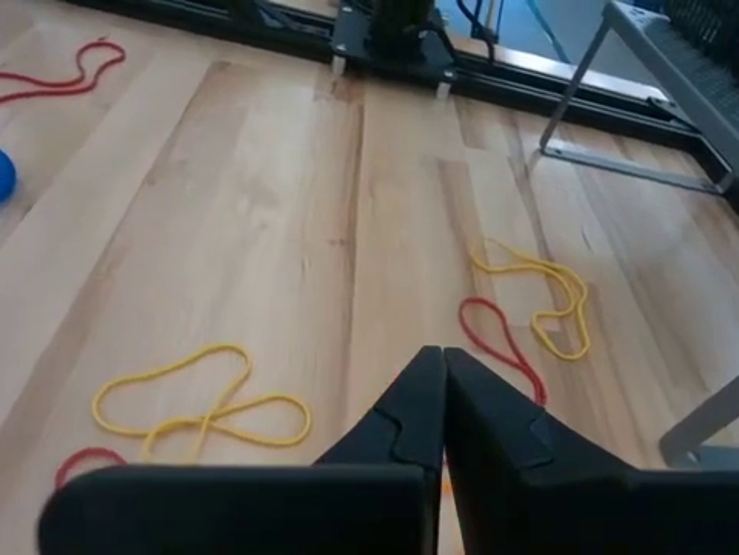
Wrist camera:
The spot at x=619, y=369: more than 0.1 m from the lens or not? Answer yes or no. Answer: Yes.
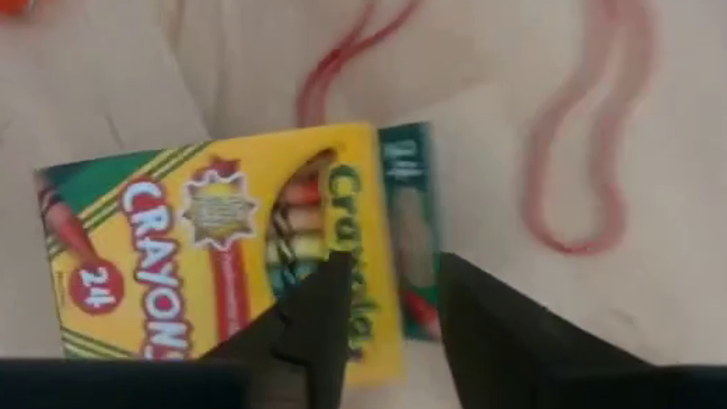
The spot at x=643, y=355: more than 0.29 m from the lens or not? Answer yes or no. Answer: No.
